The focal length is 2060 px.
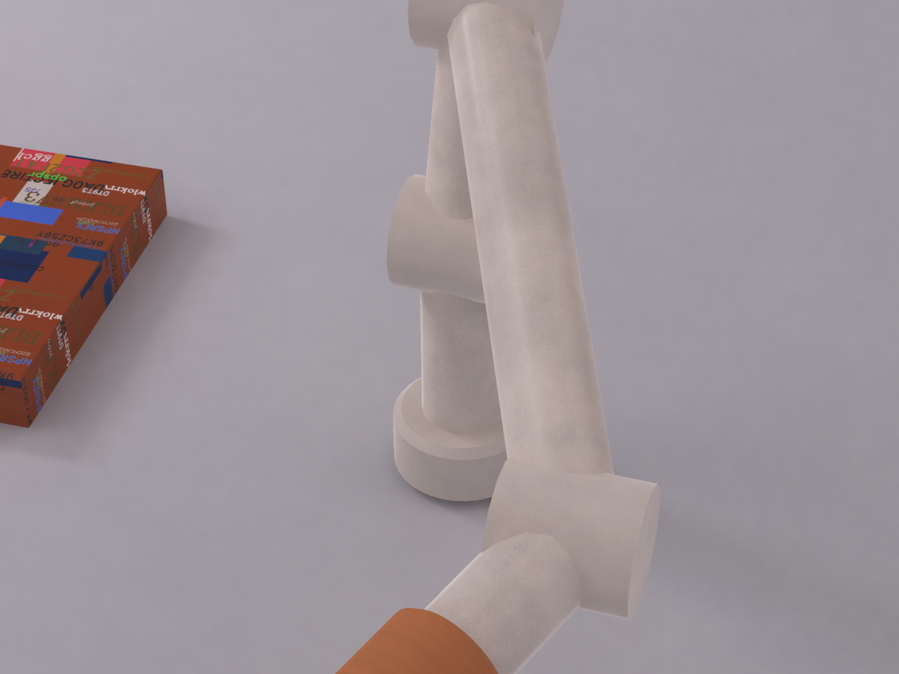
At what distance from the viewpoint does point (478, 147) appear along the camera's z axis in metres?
0.853

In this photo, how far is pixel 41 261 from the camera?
3.634 ft

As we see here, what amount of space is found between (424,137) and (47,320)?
0.969 ft

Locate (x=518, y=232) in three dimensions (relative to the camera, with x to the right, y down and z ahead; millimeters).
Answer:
(27, -42, 826)

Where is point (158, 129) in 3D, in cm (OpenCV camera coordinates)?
(-17.9, -12.7, 126.8)

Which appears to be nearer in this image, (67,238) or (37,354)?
(37,354)

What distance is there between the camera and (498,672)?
0.738 m

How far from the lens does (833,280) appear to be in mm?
1147

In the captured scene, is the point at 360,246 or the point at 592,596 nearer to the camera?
the point at 592,596

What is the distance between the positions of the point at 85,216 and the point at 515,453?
0.432 m

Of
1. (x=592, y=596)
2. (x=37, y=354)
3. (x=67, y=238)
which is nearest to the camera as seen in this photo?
(x=592, y=596)

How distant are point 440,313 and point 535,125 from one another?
0.132 metres

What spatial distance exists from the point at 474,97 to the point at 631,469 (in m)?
0.246

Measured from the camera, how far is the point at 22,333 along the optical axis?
1059 millimetres

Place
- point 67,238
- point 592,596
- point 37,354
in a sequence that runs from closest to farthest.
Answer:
point 592,596 < point 37,354 < point 67,238

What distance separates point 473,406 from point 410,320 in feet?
0.476

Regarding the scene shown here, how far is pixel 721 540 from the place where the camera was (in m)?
0.987

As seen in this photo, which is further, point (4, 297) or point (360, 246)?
point (360, 246)

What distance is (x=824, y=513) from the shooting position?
3.285 feet

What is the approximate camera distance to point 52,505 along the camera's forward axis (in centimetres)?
100.7

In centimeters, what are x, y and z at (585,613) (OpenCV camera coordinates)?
(6.3, 12.7, 95.0)

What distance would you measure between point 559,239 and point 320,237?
0.372 metres

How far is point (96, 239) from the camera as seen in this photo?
1123 mm
